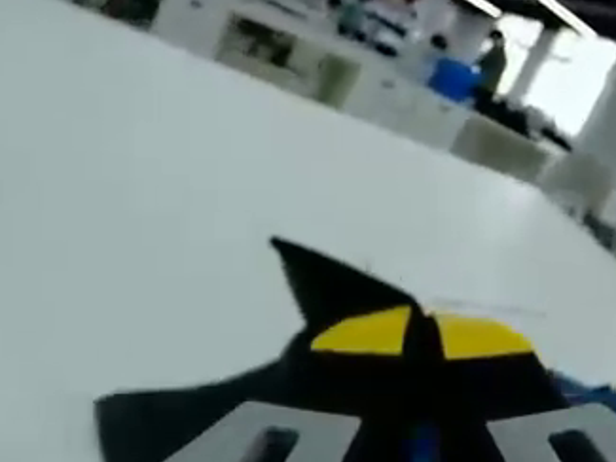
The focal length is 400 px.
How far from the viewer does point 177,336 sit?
252 mm

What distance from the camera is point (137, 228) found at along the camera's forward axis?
12.51 inches

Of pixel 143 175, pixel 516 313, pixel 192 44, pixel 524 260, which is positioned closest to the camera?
pixel 143 175

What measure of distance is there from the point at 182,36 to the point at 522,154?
2316 mm

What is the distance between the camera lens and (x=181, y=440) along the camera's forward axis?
0.192m

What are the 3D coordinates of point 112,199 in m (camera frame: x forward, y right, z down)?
(0.329, -0.175, -0.018)

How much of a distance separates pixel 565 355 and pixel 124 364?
42.9 centimetres

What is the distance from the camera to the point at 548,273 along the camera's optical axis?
563 mm

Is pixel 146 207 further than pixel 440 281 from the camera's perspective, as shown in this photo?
No

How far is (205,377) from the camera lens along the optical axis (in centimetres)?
23.5

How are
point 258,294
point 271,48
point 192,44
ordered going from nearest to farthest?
point 258,294, point 192,44, point 271,48

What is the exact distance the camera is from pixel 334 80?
248.4cm

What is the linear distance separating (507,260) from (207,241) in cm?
43.4

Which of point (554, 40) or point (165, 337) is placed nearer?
point (165, 337)

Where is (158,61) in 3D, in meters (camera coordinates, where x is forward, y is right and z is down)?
(0.659, -0.290, -0.284)

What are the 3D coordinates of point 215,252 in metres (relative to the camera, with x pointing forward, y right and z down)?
(0.337, -0.079, 0.021)

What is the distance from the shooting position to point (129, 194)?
347 millimetres

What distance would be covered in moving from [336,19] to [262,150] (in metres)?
5.296

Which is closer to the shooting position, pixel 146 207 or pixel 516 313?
pixel 146 207

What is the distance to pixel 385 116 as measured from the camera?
2190 mm

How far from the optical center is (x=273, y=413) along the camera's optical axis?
0.073 m

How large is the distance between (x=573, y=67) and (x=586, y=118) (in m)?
0.995

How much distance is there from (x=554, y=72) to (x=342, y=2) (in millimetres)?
3282
